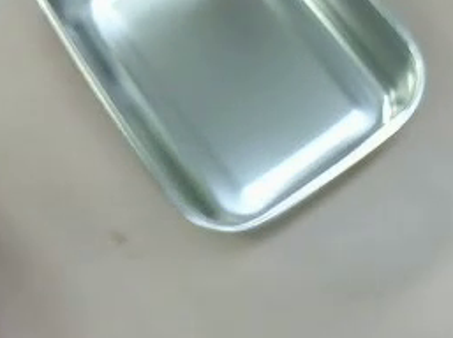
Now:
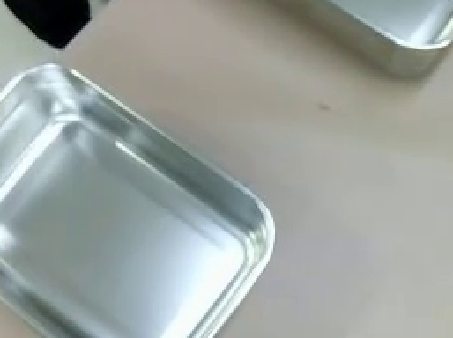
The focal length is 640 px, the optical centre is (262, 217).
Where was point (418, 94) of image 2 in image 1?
[246, 247]
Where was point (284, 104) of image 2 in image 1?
[80, 210]
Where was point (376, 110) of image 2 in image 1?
[182, 252]
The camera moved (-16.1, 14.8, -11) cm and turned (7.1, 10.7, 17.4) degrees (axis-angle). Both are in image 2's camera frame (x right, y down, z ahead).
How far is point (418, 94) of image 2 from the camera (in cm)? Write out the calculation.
In image 1: (246, 247)
Lens distortion: too large to triangulate
Depth ≈ 42.0 cm
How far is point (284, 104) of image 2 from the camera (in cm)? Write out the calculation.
In image 1: (80, 210)
Lens distortion: too large to triangulate
Depth ≈ 41.5 cm
